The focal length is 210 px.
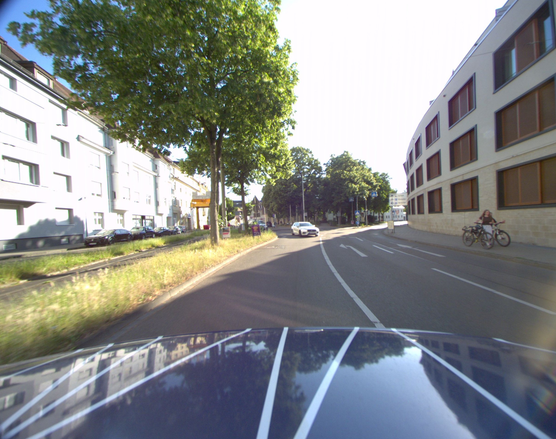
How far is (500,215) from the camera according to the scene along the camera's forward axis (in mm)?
10268

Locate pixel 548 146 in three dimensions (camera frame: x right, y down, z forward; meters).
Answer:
(10.73, -2.89, 7.87)

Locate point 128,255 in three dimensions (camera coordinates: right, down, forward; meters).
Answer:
(-8.47, 2.04, 12.22)

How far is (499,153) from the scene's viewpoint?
1013 cm

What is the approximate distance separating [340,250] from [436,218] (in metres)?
11.7

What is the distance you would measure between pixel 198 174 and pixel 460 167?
2040cm

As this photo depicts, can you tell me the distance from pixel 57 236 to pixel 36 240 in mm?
1720

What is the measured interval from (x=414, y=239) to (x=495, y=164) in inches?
250

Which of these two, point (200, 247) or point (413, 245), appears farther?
point (413, 245)

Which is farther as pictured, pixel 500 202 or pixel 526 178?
pixel 500 202

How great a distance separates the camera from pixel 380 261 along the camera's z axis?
26.5 feet

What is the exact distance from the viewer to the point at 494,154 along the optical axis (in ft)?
34.6

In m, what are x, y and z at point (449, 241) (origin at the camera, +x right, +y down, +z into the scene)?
(10.56, 1.39, 12.41)

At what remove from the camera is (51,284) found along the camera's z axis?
6858 mm

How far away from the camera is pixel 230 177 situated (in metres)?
19.4

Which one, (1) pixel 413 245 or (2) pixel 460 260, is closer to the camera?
(2) pixel 460 260

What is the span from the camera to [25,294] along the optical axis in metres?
5.89

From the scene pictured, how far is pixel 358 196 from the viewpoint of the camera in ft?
146

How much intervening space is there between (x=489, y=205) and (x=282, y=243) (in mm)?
12261

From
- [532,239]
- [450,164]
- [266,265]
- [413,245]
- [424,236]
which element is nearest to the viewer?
[266,265]

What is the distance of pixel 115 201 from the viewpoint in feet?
86.4

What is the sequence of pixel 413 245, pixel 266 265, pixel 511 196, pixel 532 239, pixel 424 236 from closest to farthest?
pixel 266 265 < pixel 532 239 < pixel 511 196 < pixel 413 245 < pixel 424 236

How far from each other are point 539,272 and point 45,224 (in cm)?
2927
